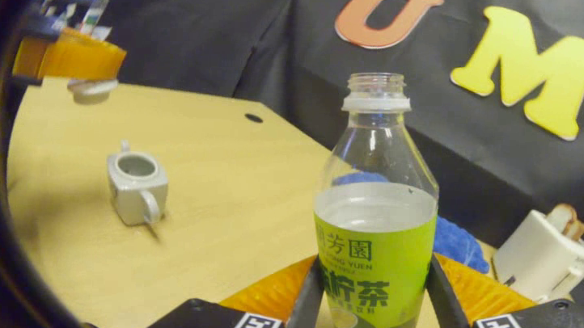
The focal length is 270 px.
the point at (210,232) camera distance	30.8 centimeters
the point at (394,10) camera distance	65.8 centimeters
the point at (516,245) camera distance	34.0 centimeters
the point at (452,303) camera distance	7.5 centimeters
